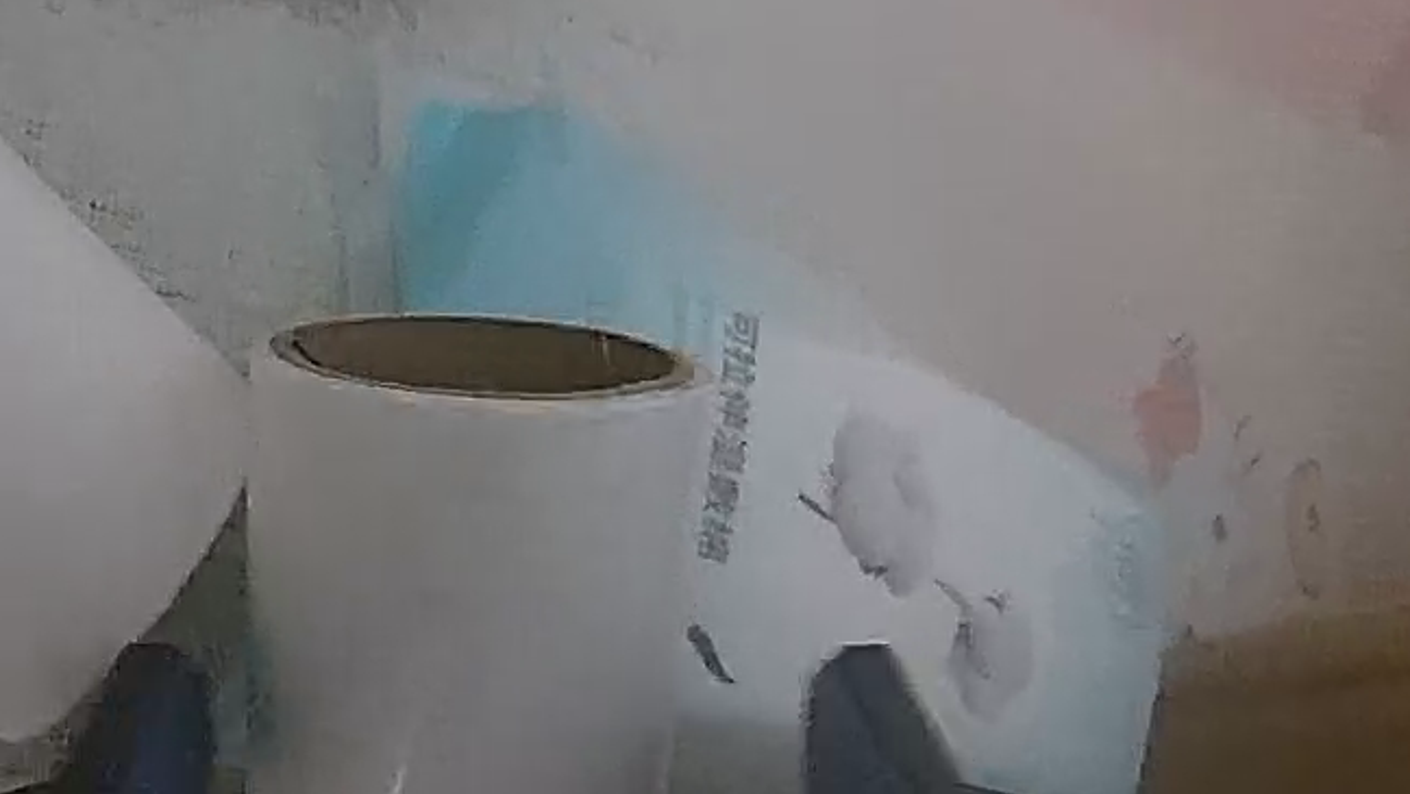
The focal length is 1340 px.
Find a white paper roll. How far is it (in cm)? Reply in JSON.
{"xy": [464, 490], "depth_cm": 10.3}
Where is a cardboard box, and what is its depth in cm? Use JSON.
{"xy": [1358, 784], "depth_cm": 21.4}
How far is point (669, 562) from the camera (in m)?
0.11
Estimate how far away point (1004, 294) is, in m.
0.31
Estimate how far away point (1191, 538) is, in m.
0.36
